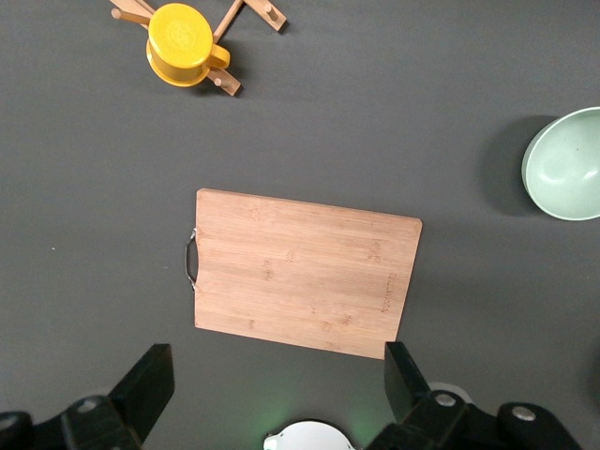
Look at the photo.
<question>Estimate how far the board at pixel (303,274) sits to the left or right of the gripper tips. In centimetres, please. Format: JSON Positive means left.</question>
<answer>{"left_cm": -1.0}</answer>
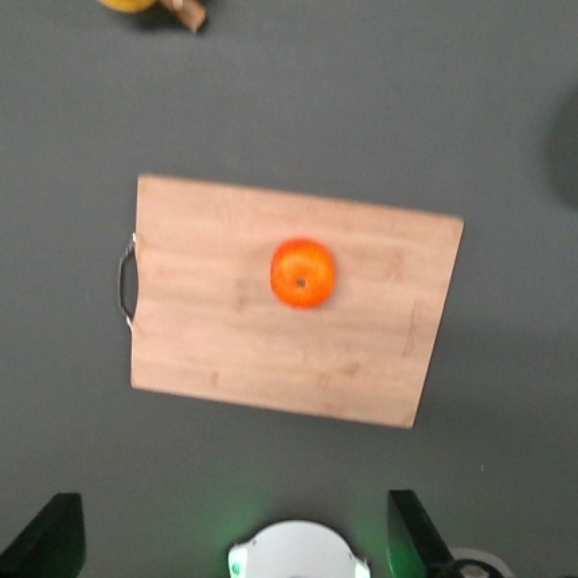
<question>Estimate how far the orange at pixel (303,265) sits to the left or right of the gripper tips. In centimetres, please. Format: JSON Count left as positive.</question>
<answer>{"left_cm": -4.1}</answer>
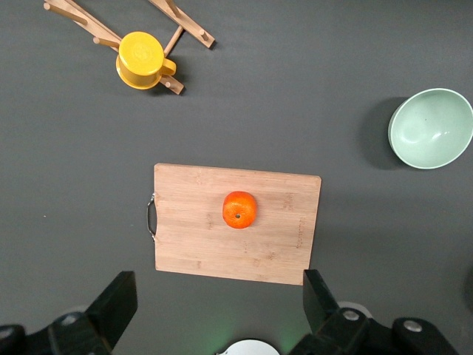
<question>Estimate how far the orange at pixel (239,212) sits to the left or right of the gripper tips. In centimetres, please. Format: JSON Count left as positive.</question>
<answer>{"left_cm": -1.0}</answer>
